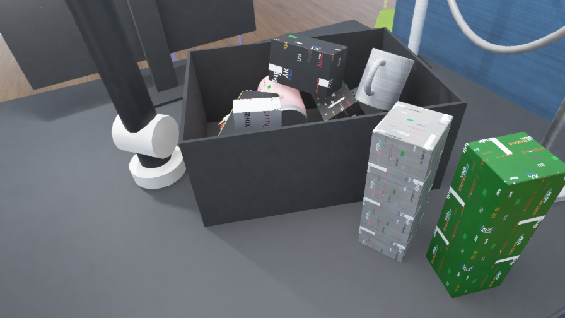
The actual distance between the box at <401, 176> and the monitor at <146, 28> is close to 670 mm.
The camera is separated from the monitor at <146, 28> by 802 mm.
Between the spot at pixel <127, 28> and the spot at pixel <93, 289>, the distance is 577 mm.
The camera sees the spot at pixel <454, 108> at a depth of 499 mm.
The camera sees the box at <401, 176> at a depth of 414 mm.
